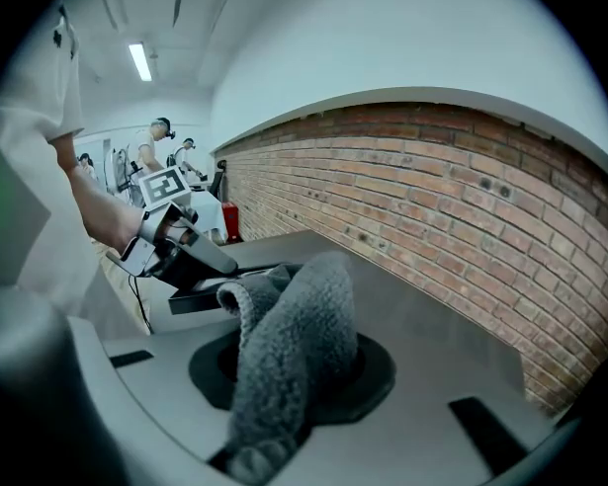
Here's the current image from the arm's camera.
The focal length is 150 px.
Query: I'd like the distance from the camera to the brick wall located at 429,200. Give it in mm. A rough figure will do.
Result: 440 mm
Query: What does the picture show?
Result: A fisheye view of a grey towel by a gripper's jaws, with a person holding another gripper device beside a table, a brick wall and people working in the background.
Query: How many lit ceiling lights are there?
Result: There is one lit ceiling light.
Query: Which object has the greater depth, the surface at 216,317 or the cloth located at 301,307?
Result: The surface at 216,317
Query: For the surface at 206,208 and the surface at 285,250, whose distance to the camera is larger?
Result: The surface at 206,208
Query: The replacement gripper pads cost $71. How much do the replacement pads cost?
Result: The replacement gripper pads cost $71.
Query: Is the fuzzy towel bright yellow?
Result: No, it's dark grey.
